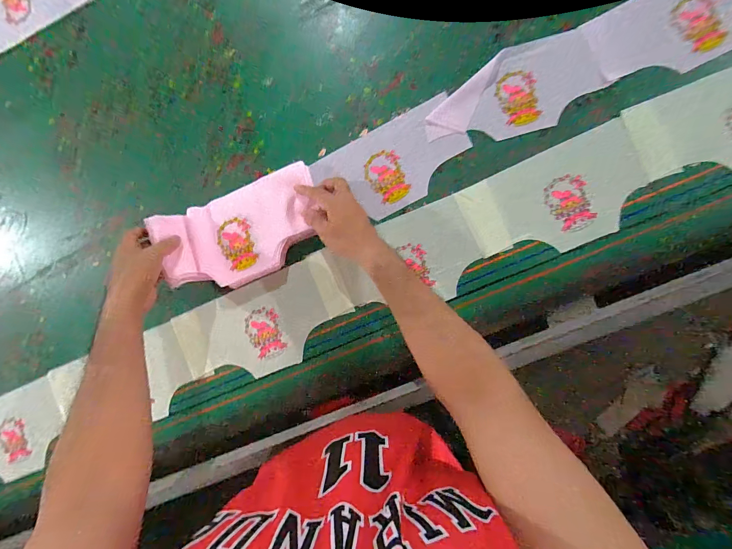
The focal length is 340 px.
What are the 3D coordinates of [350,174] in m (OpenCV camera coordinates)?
(-0.024, -0.162, 0.551)

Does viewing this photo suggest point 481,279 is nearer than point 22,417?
Yes

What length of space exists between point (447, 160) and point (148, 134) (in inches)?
20.64

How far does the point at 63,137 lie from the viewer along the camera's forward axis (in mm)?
622

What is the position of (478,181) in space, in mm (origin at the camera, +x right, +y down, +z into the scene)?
(174, -143, 528)

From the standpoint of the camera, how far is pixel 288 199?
21.45 inches

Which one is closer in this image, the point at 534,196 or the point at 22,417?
the point at 534,196

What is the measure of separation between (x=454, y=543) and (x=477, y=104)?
1.796ft

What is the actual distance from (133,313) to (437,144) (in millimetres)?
501

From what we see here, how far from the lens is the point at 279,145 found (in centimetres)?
57.7

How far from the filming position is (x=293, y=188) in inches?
21.41

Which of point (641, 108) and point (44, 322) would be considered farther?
point (44, 322)

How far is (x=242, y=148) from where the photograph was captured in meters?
0.588

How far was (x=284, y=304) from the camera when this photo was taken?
0.569m

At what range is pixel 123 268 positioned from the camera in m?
0.476

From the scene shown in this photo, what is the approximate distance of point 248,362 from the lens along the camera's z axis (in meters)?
0.577

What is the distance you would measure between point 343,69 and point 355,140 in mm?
121

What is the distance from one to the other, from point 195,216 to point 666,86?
2.419 ft

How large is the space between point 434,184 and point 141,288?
452mm

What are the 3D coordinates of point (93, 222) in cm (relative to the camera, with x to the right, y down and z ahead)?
(-50.1, -9.6, 62.5)

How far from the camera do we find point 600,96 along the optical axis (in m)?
0.503
